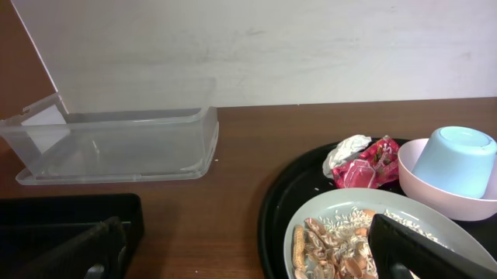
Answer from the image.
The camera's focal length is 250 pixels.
The remaining forward travel before the fingers are even with the red wrapper is 22.8 centimetres.
Right now, the bowl at [463, 208] is 28.7 centimetres from the gripper tips.
The depth of the light-blue cup is 26.8 centimetres.
